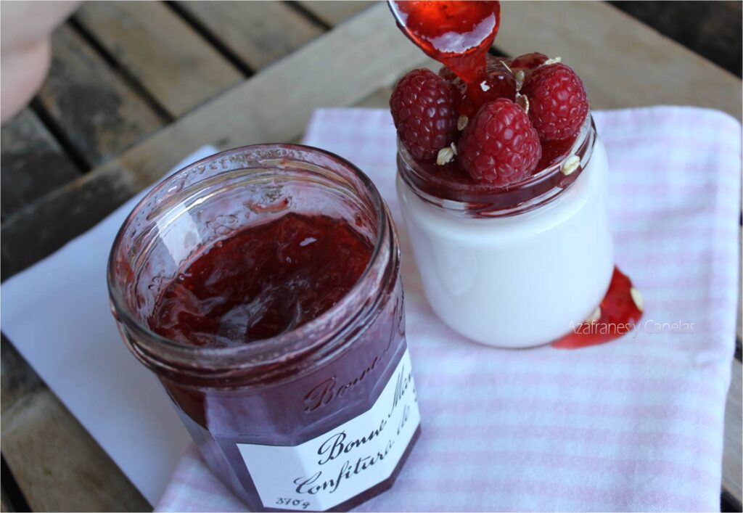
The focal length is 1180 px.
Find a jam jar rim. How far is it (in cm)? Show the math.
Location: (265, 343)
Edge pixels: (120, 328), (384, 207)
Apparent span = √((384 - 120)² + (328 - 207)²) = 290 px
Actual span ≈ 7.5 cm
Distance from the camera = focal length · actual span / apparent span = 1180 · 7.5 / 290 = 30.5 cm
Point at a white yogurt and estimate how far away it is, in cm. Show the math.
Location: (517, 262)
Edge pixels: (424, 279), (611, 244)
Apparent span = √((611 - 424)² + (279 - 244)²) = 190 px
Actual span ≈ 5.9 cm
Distance from the camera = focal length · actual span / apparent span = 1180 · 5.9 / 190 = 36.6 cm
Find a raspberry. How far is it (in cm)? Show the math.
Location: (424, 113)
Edge pixels: (419, 69), (429, 157)
Apparent span = √((429 - 419)² + (157 - 69)²) = 89 px
Actual span ≈ 2.6 cm
Distance from the camera = focal length · actual span / apparent span = 1180 · 2.6 / 89 = 34.5 cm
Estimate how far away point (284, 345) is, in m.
0.29
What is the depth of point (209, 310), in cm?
33.4
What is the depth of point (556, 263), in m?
0.36
